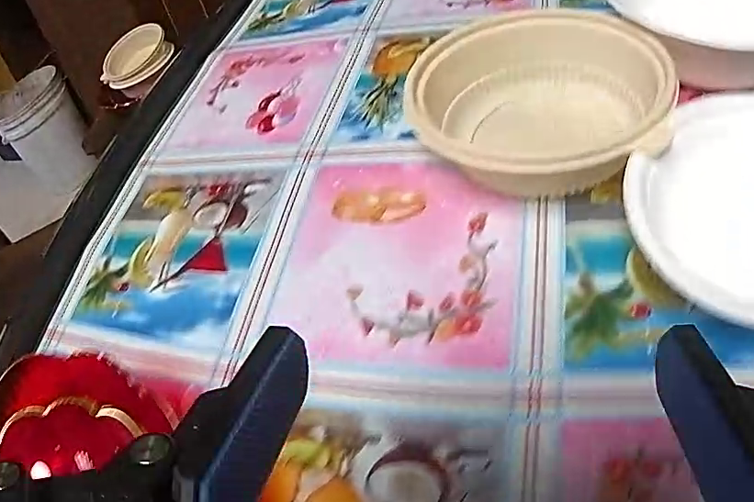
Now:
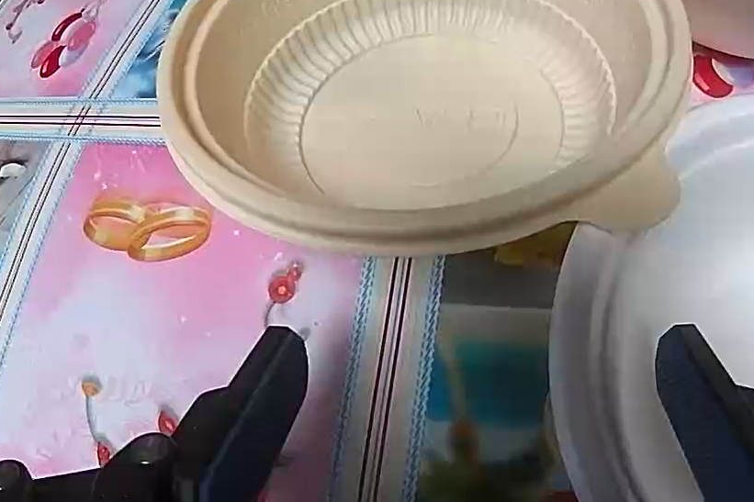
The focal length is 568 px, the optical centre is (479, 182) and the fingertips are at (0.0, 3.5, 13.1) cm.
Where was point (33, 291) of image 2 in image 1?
[297, 250]
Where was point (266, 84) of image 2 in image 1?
[451, 124]
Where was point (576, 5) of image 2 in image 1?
[615, 69]
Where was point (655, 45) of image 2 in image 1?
[659, 82]
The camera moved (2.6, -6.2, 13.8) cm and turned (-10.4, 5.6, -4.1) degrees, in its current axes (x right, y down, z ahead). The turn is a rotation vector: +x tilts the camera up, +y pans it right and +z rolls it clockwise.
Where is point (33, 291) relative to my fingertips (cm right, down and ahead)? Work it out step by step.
In image 1: (297, 250)
Lens distortion: too large to triangulate
Estimated depth ≈ 14.9 cm
Right of the camera ≈ -15.5 cm
Down from the camera ≈ 3.8 cm
From the fingertips = (right, down, depth) - fingertips = (-15.5, 3.8, 14.9) - (0.0, 3.5, 13.1) = (-15.5, 0.3, 1.8) cm
Between the fingers? no
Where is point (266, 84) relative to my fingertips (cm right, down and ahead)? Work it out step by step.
In image 1: (451, 124)
Lens distortion: too large to triangulate
Estimated depth ≈ 17.7 cm
Right of the camera ≈ -7.1 cm
Down from the camera ≈ -3.2 cm
From the fingertips = (right, down, depth) - fingertips = (-7.1, -3.2, 17.7) - (0.0, 3.5, 13.1) = (-7.1, -6.7, 4.6) cm
Between the fingers? no
